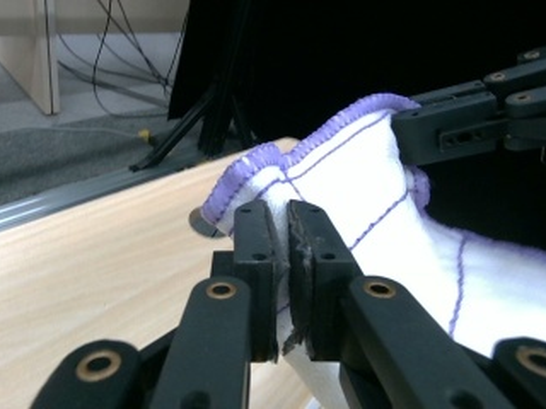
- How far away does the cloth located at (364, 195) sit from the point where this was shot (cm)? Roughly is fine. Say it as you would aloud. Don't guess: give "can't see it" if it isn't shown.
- Fourteen centimetres.
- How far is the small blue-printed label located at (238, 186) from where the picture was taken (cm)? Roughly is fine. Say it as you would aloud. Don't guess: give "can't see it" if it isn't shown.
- can't see it
